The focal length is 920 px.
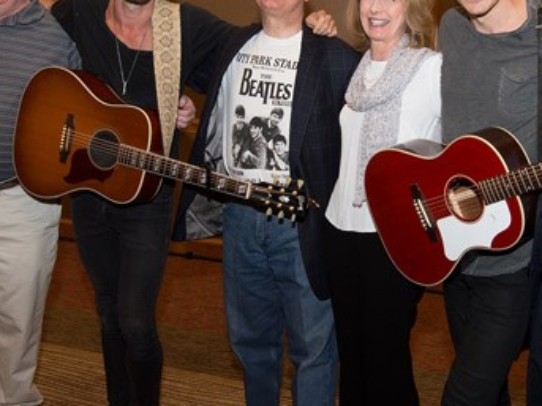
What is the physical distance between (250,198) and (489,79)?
770mm

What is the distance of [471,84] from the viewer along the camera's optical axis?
2.42 meters

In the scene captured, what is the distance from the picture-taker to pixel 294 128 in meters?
2.72

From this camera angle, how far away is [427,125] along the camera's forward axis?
8.52 feet

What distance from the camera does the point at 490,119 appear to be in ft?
7.83

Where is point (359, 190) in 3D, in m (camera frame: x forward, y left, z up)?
(2.63, -0.25, 0.04)

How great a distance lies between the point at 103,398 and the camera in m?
3.82

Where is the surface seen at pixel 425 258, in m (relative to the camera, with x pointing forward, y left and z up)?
(2.47, -0.41, -0.15)

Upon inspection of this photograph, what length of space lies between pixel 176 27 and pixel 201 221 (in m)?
0.65

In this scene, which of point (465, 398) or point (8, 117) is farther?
point (8, 117)

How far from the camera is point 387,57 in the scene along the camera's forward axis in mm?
2643

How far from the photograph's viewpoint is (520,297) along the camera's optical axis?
239 cm

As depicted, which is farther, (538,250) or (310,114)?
(310,114)

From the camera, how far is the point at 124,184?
2.89 metres

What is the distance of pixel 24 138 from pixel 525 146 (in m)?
1.58

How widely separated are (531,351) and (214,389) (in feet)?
6.37

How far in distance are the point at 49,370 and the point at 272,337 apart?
1524mm

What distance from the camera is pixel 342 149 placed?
2750 millimetres

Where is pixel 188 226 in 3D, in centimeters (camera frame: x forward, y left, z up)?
(306, 28, -8)

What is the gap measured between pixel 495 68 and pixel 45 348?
285 cm

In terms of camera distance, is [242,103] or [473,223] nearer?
[473,223]
